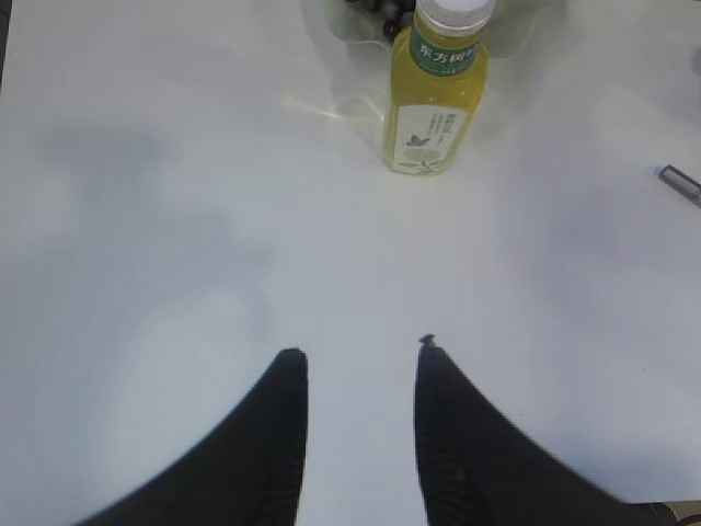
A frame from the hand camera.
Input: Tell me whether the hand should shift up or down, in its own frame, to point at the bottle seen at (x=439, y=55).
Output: up
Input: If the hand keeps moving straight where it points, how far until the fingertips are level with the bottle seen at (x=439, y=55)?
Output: approximately 22.2 centimeters
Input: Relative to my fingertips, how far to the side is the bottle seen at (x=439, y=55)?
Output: right 4.6 centimeters
